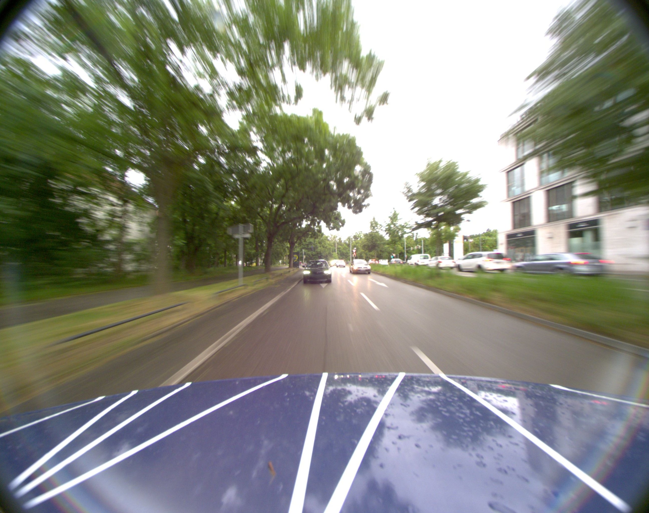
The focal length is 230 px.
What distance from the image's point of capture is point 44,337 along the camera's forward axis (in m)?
4.11

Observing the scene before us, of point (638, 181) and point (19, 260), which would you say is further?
point (19, 260)

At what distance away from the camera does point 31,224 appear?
928cm

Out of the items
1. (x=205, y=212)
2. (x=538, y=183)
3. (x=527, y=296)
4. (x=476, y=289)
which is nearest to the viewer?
(x=527, y=296)

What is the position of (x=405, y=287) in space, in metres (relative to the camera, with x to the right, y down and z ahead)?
(4.34, 1.53, 12.42)

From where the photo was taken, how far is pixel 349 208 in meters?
18.9

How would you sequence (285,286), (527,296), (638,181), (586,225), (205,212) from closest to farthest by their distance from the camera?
(638,181) → (527,296) → (285,286) → (205,212) → (586,225)

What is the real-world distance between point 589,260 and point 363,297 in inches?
442

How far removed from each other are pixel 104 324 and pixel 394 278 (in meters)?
15.0

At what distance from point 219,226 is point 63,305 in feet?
41.0

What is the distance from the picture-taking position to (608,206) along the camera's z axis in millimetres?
5245

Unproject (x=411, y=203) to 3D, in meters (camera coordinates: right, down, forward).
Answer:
(4.74, -3.11, 12.65)

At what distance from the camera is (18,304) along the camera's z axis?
6.70 metres

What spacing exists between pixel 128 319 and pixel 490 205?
613 inches

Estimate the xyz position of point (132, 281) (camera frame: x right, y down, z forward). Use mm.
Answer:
(-9578, 1091, 11279)

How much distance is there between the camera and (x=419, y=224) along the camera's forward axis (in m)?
13.8

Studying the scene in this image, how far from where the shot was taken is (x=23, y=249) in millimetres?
8767

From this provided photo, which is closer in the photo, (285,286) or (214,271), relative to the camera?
(285,286)

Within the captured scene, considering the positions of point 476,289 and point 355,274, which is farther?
point 355,274

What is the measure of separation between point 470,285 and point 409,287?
3.89 meters

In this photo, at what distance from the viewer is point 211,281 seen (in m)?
14.4

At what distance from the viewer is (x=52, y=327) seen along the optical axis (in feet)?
15.6

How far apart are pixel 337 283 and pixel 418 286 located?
4.66 m
